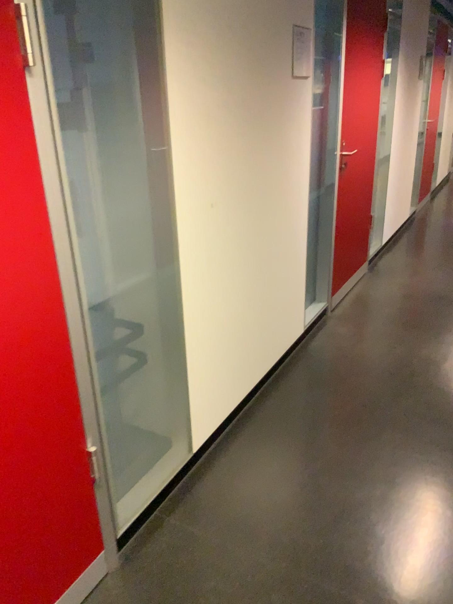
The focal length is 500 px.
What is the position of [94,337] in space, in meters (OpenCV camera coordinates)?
(-0.37, 0.12, 1.42)

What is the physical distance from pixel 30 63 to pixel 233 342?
4.62 feet

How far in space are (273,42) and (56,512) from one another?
1.90 meters

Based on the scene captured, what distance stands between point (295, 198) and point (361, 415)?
1120mm

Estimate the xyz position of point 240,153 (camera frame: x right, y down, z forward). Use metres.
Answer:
(0.06, -0.56, 2.00)

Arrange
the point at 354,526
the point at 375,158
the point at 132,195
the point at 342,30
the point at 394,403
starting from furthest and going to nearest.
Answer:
1. the point at 375,158
2. the point at 342,30
3. the point at 394,403
4. the point at 354,526
5. the point at 132,195

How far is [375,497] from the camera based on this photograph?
190 cm

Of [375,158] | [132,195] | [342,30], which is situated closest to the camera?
[132,195]

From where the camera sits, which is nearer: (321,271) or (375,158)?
(321,271)

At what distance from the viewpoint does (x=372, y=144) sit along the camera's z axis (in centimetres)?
385

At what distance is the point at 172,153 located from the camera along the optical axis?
1.63 metres

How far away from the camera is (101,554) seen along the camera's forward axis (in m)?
1.60

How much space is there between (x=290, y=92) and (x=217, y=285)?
1003 mm

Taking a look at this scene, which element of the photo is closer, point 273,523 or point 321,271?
point 273,523

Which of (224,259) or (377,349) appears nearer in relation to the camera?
(224,259)

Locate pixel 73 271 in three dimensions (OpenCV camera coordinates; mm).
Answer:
(-395, -62, 1308)

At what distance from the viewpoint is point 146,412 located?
1.74 m

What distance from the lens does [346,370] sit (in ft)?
9.10

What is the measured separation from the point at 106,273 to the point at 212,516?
3.31 feet

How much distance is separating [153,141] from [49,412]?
891 millimetres

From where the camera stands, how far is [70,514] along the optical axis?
1.45 m

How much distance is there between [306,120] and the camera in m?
2.55

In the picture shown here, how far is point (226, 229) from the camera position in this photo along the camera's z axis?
6.56 ft
